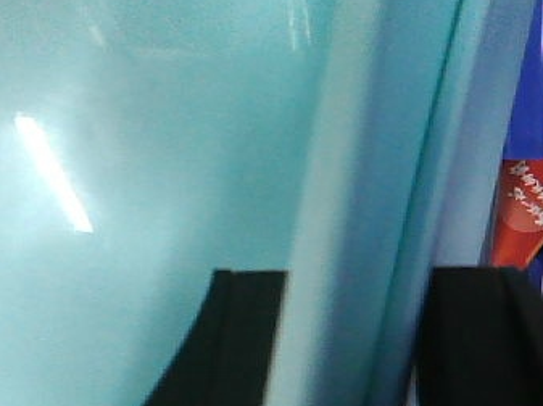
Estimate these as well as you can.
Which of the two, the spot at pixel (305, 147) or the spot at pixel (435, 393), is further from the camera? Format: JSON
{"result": "spot at pixel (305, 147)"}
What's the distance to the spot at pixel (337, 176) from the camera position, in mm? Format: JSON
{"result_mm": 86}
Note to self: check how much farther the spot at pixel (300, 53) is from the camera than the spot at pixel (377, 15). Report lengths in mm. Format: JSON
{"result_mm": 110}
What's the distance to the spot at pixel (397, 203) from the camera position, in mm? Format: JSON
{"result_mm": 99}
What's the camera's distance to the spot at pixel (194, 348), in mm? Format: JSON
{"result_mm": 93}
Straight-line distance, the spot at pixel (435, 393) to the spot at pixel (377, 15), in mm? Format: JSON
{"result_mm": 44}
